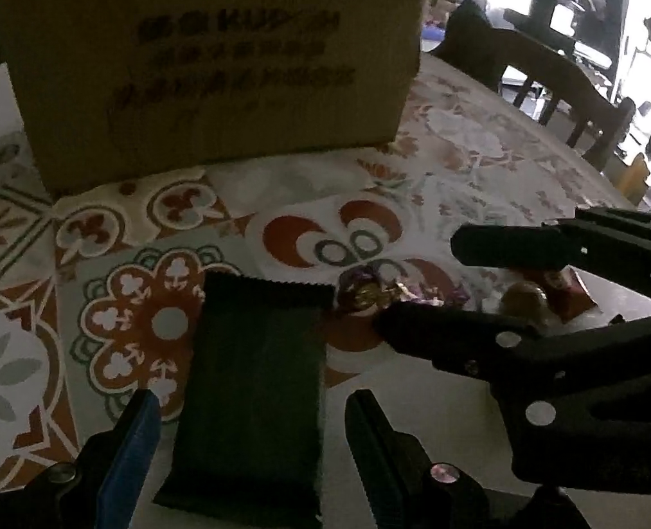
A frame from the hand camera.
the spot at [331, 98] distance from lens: 0.22 m
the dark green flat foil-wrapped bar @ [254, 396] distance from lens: 0.12 m
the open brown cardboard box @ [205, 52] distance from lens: 0.17 m
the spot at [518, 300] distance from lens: 0.17 m
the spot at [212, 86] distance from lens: 0.18 m
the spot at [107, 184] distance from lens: 0.20 m
